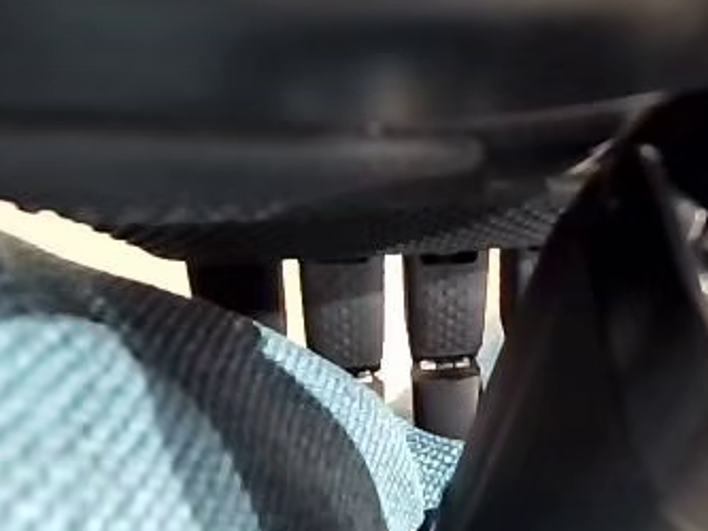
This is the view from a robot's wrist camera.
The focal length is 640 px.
Operator: Could you check which is nearer to the camera, pixel x=277, y=207 or pixel x=679, y=438?
Robot: Pixel x=679, y=438
Operator: How far apart are pixel x=451, y=224 and pixel x=15, y=268 in real space, point to point?
Robot: 55 mm
Operator: How far is pixel x=466, y=364 to pixel x=670, y=355?
Robot: 91 mm
Operator: How far is pixel x=466, y=364 beyond pixel x=424, y=151 as seen from the camera?
Robot: 76 mm
Operator: Is pixel x=451, y=224 more remote from the camera than pixel x=15, y=268?
Robot: Yes
Operator: How far does the camera sit from pixel x=670, y=355?
Robot: 55 mm
